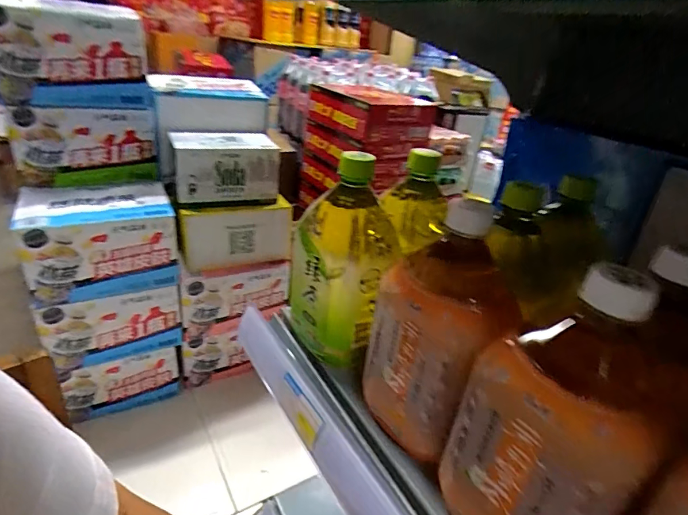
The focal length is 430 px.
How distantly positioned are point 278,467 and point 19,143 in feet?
3.675

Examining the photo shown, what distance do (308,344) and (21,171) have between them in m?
1.135

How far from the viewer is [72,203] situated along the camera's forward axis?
3.719 ft

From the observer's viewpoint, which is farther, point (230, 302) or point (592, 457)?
point (230, 302)

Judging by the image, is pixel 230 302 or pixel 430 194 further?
pixel 230 302

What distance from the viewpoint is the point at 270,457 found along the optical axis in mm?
1279

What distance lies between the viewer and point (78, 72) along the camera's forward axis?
107.4cm

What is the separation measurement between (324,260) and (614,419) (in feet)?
0.765

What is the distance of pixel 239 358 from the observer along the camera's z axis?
1546 millimetres

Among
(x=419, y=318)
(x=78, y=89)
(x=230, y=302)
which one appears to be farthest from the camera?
(x=230, y=302)

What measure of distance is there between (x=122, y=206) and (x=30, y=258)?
0.795ft

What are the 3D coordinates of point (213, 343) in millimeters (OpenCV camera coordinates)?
(-443, 293, 1448)

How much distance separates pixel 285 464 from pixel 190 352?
478mm

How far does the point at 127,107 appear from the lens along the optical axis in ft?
3.837

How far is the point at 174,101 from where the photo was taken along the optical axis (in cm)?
124.6

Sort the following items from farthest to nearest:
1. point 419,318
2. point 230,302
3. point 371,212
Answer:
1. point 230,302
2. point 371,212
3. point 419,318

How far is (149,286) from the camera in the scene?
3.975 ft

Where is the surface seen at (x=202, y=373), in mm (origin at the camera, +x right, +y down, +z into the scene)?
(-493, 405, 1480)

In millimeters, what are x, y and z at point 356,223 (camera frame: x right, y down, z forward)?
(12, -34, 426)

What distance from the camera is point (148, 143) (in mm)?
1234

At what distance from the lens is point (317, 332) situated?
41.3cm

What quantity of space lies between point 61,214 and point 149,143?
30.9 centimetres

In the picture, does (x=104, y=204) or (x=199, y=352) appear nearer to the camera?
(x=104, y=204)
